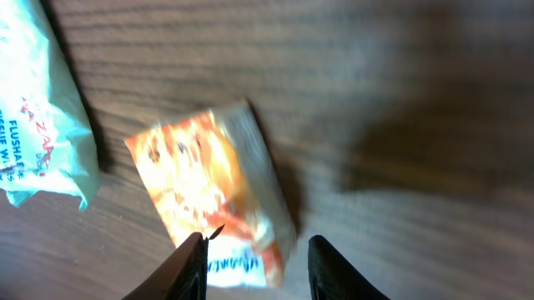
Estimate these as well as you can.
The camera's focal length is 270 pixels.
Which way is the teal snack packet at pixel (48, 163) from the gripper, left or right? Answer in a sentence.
From the hand's current position, the teal snack packet at pixel (48, 163) is to the left.
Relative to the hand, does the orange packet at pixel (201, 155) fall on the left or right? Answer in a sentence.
Measured against the claw, the orange packet at pixel (201, 155) lies left.
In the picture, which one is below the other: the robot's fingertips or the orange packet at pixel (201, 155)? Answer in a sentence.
In the picture, the robot's fingertips are below the orange packet at pixel (201, 155).
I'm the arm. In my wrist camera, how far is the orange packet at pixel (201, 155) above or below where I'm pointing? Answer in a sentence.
On the wrist cam picture, the orange packet at pixel (201, 155) is away from where the fingers aim, vertically, by 26 millimeters up.
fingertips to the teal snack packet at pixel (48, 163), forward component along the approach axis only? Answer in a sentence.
The gripper's remaining advance to be level with the teal snack packet at pixel (48, 163) is 49 millimeters.
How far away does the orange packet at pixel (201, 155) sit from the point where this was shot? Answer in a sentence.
The camera sees the orange packet at pixel (201, 155) at a depth of 102 millimeters.
